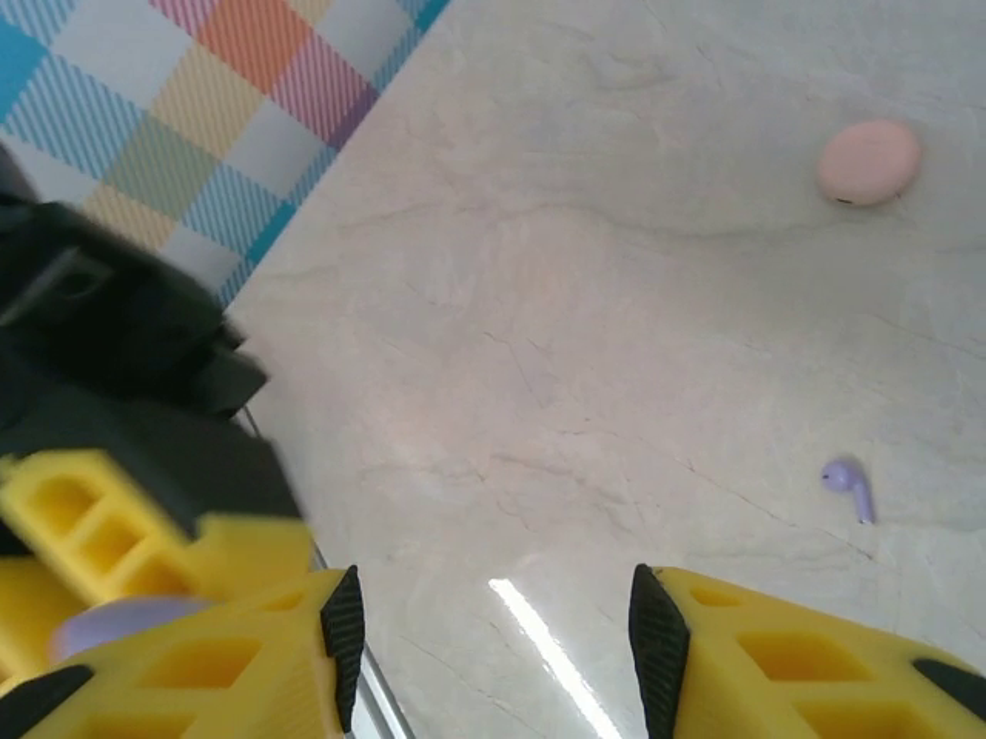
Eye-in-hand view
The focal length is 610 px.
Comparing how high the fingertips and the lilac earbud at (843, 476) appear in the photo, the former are lower.
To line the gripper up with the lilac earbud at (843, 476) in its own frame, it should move 17.7 cm to the right and 10.8 cm down.
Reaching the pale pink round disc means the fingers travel 21.2 cm to the right, 2.8 cm up and 28.6 cm forward.
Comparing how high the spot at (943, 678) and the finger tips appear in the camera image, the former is lower.
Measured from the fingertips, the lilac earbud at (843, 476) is 27.4 cm away.
